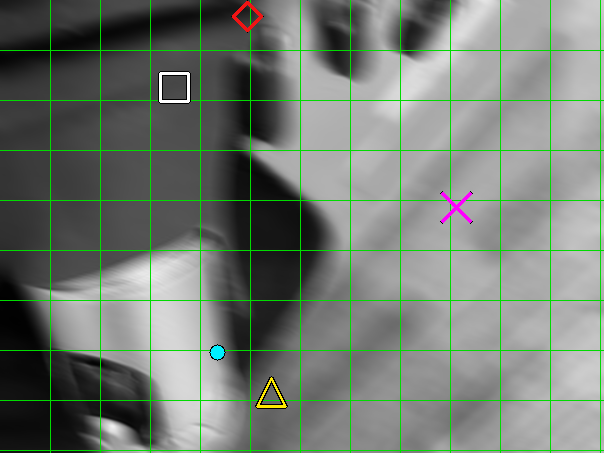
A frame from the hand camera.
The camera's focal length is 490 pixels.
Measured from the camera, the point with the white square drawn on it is 2 inches away.
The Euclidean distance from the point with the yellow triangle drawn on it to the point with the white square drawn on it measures 12 inches.
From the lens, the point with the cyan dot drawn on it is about 3 inches away.
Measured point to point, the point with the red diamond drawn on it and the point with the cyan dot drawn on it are 2 inches apart.
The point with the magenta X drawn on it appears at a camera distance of 12 inches.
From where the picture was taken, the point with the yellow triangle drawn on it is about 13 inches away.
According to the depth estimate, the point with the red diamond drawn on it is 2 inches from the camera.
